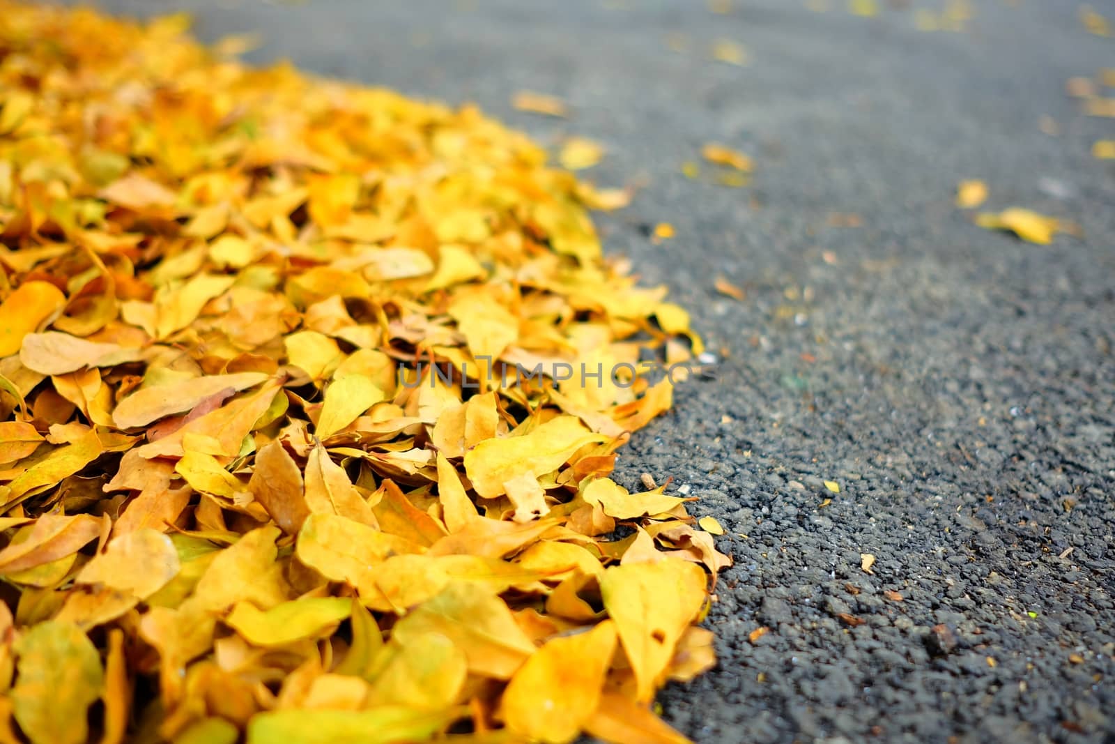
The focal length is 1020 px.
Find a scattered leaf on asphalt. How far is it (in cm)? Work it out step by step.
Position in the image: (1021, 224)
Edge pixels: (977, 217), (1059, 228)
Size in the image = sqrt((1059 - 977)**2 + (228 - 217)**2) = 83 px
Physical size ~ 5.1 cm
Depth = focal length * physical size / size in the image = 1020 * 5.1 / 83 = 62.7 cm
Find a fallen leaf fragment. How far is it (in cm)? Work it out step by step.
Position in the image: (178, 397)
Edge pixels: (113, 416), (265, 374)
Size in the image = sqrt((265 - 113)**2 + (416 - 374)**2) = 158 px
Physical size ~ 6.2 cm
Depth = focal length * physical size / size in the image = 1020 * 6.2 / 158 = 40.0 cm
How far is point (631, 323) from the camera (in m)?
0.49
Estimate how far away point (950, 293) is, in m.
0.55
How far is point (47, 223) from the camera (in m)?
0.48
